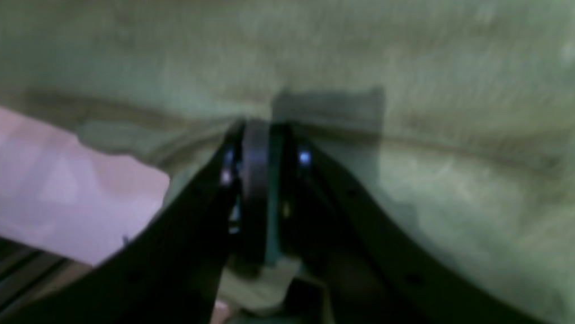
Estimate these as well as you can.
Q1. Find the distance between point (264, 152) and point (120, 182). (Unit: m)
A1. 0.080 m

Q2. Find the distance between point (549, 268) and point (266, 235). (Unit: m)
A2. 0.112 m

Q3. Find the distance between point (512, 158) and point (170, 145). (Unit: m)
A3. 0.124 m

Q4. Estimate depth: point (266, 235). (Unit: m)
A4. 0.094 m

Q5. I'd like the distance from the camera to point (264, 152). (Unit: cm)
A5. 9.2 cm

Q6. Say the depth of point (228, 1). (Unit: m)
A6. 0.101 m

